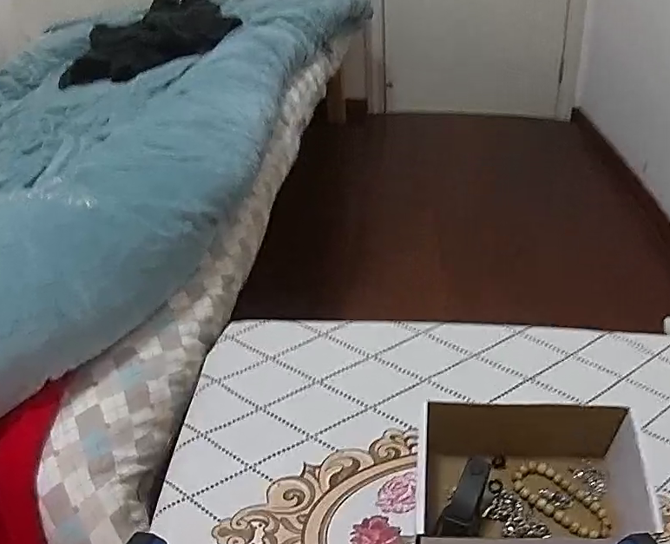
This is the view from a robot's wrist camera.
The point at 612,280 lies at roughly 4 ft from the camera.
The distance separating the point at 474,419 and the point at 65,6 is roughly 8 ft.
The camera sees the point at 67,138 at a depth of 3 ft.
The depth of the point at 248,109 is 3 ft.
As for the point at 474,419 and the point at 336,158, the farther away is the point at 336,158.
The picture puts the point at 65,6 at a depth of 6 ft.
